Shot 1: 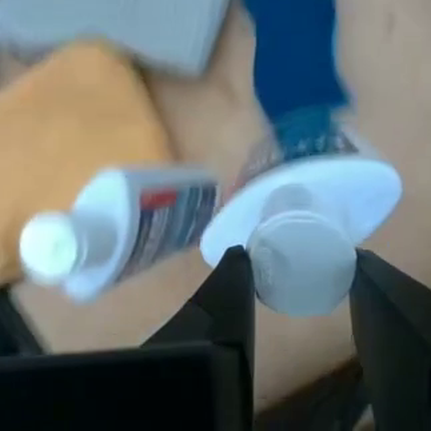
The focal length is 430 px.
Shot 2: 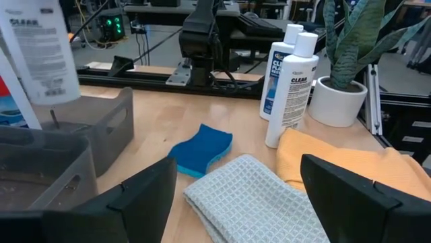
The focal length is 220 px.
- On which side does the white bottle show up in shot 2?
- Right.
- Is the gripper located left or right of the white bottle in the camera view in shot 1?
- Right.
